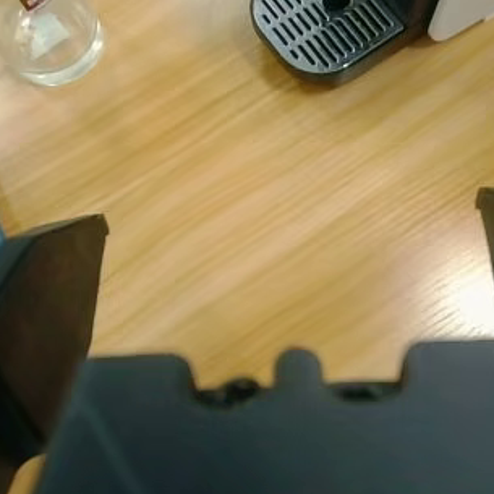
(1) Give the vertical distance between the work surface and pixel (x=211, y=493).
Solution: 24.0cm.
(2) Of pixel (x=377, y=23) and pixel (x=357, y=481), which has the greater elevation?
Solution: Pixel (x=357, y=481).
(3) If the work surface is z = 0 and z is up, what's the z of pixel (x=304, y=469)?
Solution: 23.9cm.
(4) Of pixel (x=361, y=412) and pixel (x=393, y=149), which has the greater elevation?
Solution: Pixel (x=361, y=412).
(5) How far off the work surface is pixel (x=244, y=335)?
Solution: 0.0cm.
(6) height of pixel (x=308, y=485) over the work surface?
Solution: 24.0cm.
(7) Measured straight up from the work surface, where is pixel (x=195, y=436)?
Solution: 23.6cm.
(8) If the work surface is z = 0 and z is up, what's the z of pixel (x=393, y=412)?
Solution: 23.5cm.
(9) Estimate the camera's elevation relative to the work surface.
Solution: 28.8cm.
